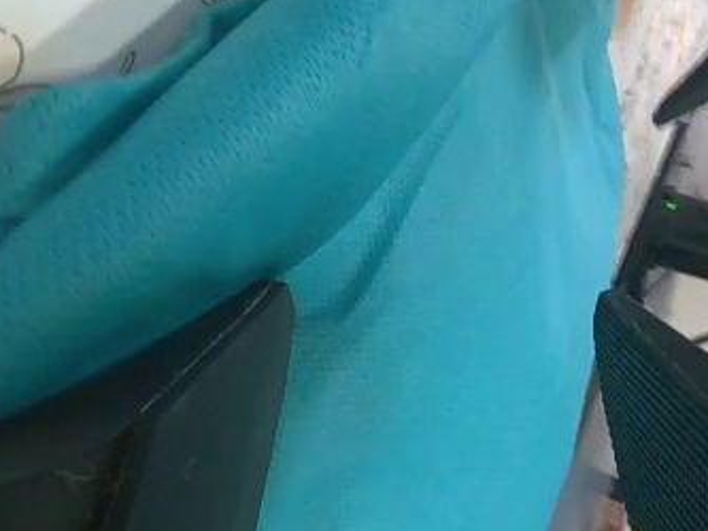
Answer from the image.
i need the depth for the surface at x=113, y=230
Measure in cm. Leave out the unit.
10.5
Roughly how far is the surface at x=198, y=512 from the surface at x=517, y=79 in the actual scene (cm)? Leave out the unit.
14.6
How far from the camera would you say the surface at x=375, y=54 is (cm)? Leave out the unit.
13.2
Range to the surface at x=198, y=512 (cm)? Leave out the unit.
10.5
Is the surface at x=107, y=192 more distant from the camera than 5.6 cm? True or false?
true
